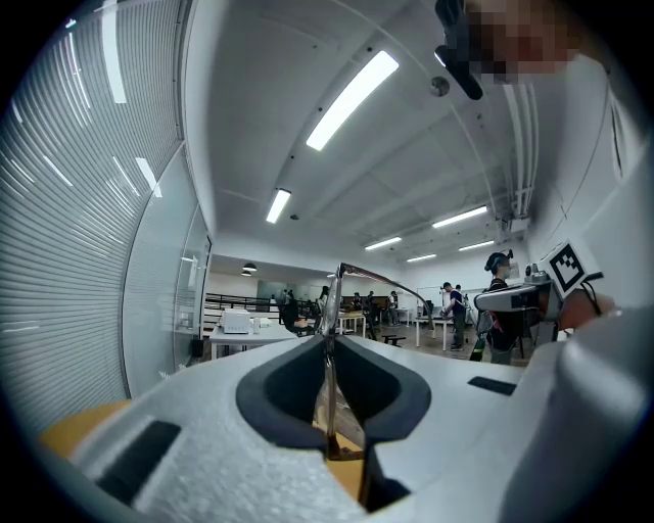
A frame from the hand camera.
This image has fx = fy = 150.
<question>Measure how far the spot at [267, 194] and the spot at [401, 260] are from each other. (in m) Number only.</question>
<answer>5.47</answer>
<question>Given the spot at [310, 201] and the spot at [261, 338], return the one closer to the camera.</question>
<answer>spot at [261, 338]</answer>
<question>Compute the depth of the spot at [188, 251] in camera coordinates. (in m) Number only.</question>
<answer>1.73</answer>
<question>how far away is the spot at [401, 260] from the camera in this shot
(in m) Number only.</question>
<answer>6.05</answer>
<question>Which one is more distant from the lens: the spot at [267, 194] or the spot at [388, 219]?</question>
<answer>spot at [388, 219]</answer>
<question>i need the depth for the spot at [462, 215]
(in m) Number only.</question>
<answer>2.54</answer>
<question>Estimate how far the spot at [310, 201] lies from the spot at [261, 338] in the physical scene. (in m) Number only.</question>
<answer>3.49</answer>
